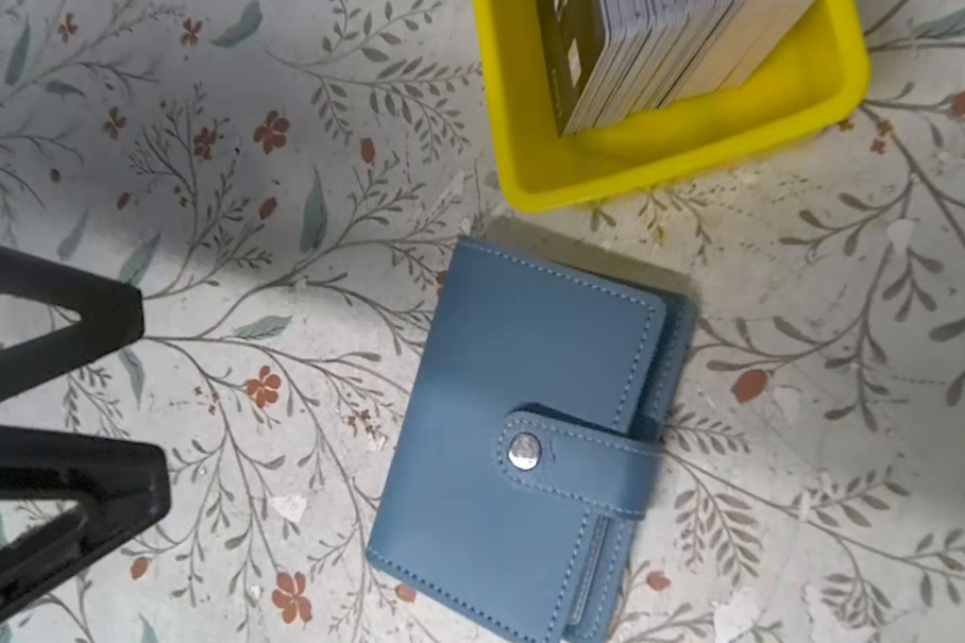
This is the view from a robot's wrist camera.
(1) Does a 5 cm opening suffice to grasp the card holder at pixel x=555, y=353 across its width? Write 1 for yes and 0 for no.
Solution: 0
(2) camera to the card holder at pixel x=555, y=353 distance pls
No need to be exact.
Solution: I'd say 0.22 m.
